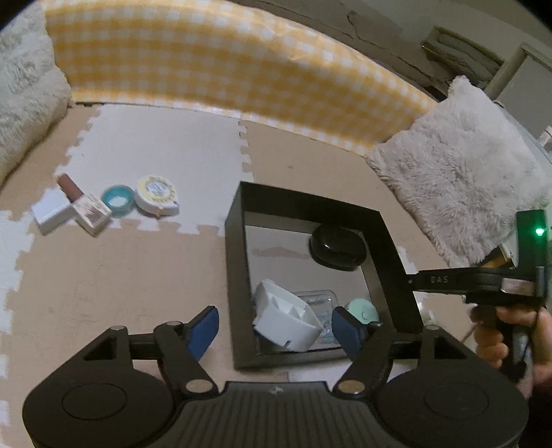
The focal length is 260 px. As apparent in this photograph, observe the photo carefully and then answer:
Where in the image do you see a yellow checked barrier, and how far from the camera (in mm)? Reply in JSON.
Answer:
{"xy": [214, 65], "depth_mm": 353}

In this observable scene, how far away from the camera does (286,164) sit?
437mm

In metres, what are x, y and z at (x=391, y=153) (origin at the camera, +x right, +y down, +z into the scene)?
(0.273, -0.228, 0.529)

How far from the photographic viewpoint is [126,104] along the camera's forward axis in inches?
14.97

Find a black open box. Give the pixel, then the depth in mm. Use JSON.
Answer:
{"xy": [311, 203], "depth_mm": 307}

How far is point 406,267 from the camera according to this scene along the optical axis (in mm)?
409

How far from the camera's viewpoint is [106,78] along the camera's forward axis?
1.062ft

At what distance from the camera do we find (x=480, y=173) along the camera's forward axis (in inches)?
15.08

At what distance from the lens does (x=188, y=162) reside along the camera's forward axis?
35.0 centimetres

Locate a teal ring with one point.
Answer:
(118, 201)

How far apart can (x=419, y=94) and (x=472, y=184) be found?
0.239m

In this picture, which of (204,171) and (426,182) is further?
(426,182)

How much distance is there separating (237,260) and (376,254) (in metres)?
0.198

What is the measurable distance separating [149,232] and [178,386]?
0.242 metres

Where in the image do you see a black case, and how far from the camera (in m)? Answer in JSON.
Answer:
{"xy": [336, 248], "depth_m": 0.315}

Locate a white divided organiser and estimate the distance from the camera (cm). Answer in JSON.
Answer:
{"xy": [286, 321], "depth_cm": 14.3}

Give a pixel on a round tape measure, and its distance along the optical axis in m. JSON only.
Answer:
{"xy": [155, 193], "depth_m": 0.269}

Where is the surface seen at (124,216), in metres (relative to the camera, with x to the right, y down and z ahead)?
(-0.175, -0.040, 0.262)

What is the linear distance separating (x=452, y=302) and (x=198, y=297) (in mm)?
467

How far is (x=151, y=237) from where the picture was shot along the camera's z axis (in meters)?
0.263

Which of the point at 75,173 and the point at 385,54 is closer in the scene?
the point at 75,173

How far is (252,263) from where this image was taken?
0.292m

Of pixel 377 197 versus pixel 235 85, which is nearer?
pixel 235 85
